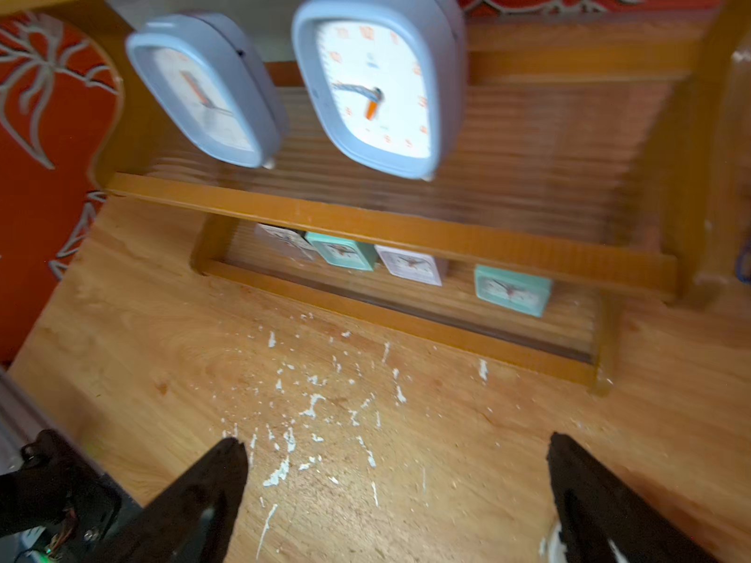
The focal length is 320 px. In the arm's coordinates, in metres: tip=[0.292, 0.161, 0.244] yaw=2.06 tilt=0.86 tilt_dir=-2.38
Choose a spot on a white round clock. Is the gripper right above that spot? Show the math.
White round clock: pixel (380, 53)
Spot straight below the gripper: (466, 417)
Offset right in the picture ≈ -0.012 m
Offset up in the picture ≈ 0.172 m
Picture right, in the arm's axes = (cos(yaw), sin(yaw)) = (cos(2.06), sin(2.06)) = (-0.470, 0.883)
Picture up, in the arm's axes = (-sin(yaw), cos(yaw)) = (-0.883, -0.470)
Move = offset right · picture right + offset up · picture up = -0.012 · (-0.470, 0.883) + 0.172 · (-0.883, -0.470) = (-0.146, -0.091) m
Goal = tip + move = (0.292, 0.161) + (-0.146, -0.091) = (0.146, 0.070) m
Distance to move = √((-0.146)² + (-0.091)²) = 0.172 m
Lined up (within 0.02 m)? 0.172 ≥ 0.02, so no
